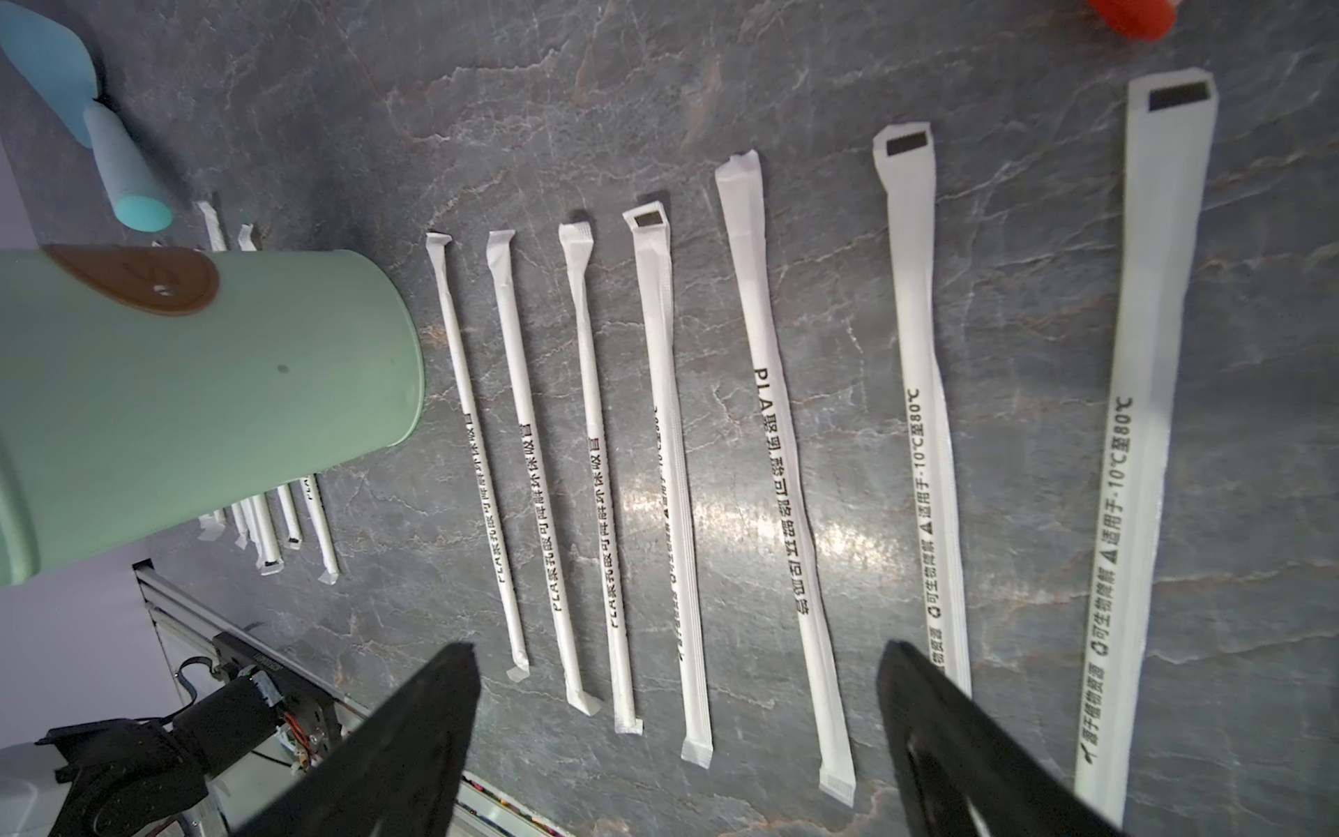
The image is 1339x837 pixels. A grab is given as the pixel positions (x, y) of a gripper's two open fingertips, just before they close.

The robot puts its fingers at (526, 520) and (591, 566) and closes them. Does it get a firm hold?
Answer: Yes

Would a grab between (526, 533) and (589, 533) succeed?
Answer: Yes

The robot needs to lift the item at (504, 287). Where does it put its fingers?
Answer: [[529, 496], [573, 500]]

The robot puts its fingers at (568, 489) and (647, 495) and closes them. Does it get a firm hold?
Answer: Yes

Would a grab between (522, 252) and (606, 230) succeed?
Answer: No

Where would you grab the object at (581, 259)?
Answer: [[574, 515], [649, 535]]

